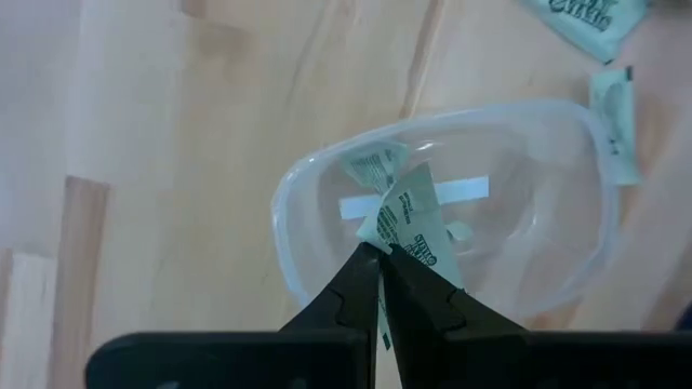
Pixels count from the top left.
depth reading for the packet at [414, 225] (mm) = 111
the spot at pixel [464, 152] z distance from camera (mm) = 186
camera range to the spot at pixel [280, 102] (mm) = 178
the spot at pixel [460, 131] camera distance (mm) = 184
camera distance the spot at pixel [590, 287] minus the spot at pixel [505, 97] (mm) = 31
the spot at pixel [533, 128] depth from viewpoint (mm) = 184
